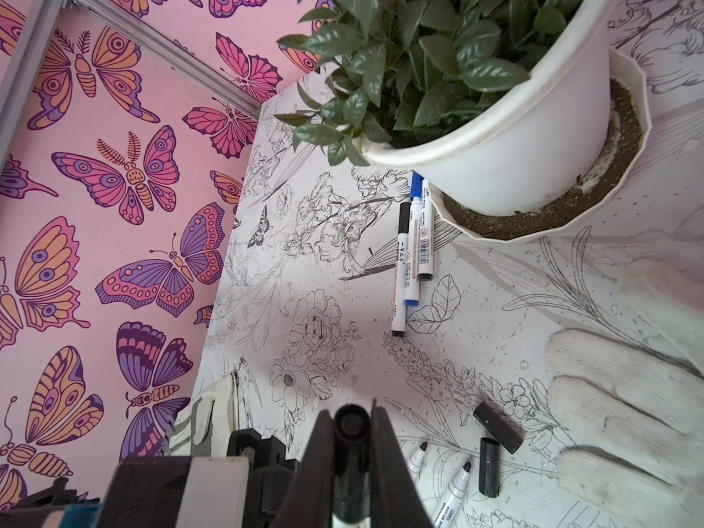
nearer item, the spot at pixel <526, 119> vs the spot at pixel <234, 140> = the spot at pixel <526, 119>
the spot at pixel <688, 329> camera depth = 174 millimeters
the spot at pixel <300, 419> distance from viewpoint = 390 millimeters
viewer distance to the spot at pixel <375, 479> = 72 millimeters
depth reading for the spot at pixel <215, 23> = 546 millimeters
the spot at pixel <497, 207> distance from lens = 240 millimeters
